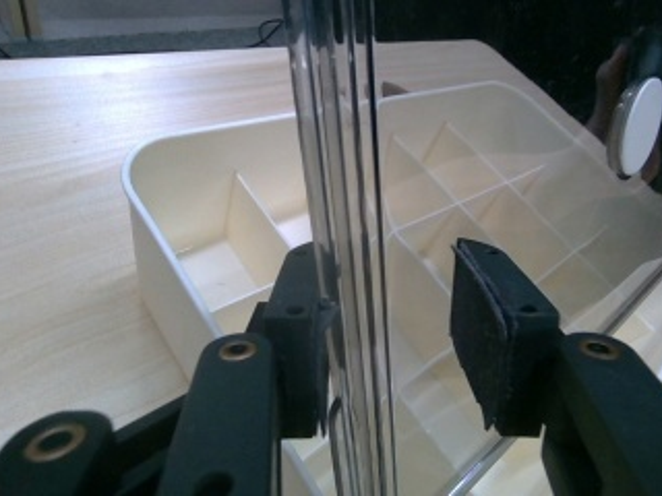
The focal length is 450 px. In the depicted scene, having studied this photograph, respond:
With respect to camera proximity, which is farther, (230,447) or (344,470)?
(344,470)

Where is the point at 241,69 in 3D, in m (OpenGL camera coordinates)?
(-0.072, 0.144, -0.363)

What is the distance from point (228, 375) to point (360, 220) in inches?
1.36

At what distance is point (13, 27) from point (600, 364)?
1560 millimetres

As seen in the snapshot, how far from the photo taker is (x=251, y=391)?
0.203 ft

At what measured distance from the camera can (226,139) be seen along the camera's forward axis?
0.202 m

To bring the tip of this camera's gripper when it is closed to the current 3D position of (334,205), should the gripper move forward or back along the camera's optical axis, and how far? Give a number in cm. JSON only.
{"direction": "back", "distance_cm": 3.3}

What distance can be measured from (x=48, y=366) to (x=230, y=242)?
0.326 ft

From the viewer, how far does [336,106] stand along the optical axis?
0.236 ft

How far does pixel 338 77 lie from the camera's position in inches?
2.76

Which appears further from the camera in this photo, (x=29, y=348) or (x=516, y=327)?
(x=29, y=348)

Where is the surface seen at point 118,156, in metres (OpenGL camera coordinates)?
(-0.125, 0.054, -0.269)

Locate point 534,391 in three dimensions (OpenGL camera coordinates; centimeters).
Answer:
(3.5, -2.4, -7.4)

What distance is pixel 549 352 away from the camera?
72 millimetres

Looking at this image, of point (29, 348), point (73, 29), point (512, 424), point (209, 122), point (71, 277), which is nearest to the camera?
point (512, 424)

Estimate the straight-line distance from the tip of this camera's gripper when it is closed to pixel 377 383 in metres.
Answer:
0.029

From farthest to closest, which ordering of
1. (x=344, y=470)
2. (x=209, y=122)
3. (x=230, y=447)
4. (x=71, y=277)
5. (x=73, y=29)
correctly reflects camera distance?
(x=73, y=29)
(x=209, y=122)
(x=71, y=277)
(x=344, y=470)
(x=230, y=447)

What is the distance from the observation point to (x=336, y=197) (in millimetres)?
79

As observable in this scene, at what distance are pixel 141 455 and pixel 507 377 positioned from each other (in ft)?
0.189

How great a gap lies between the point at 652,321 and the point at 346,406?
248 mm

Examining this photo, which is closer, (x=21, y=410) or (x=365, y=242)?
(x=365, y=242)

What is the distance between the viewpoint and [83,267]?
0.221 m

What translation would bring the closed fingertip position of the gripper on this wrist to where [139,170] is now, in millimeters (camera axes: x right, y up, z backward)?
(-89, 38, -65)

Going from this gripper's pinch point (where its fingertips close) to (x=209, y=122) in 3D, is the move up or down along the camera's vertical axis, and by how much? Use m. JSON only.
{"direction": "up", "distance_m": 0.094}

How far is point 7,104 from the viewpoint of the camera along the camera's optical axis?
265 mm

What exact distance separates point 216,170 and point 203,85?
15.3cm

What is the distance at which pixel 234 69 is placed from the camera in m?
0.360
